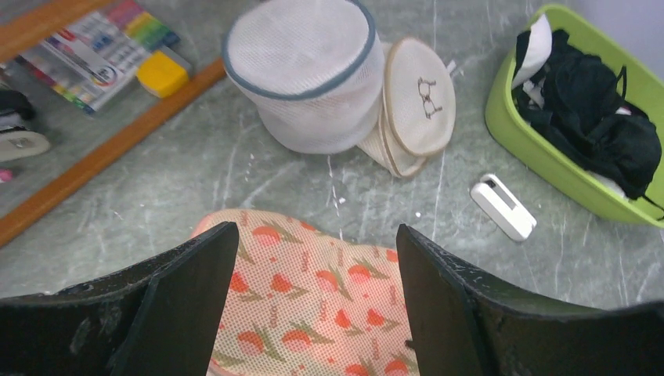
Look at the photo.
| the white clip at x=492, y=195 z distance from camera | 48.0cm. |
| range to the laundry bag at x=303, y=55 from gripper tips | 26.5cm. |
| gripper lateral delta to the white clip at x=492, y=195 | Right by 23.4cm. |
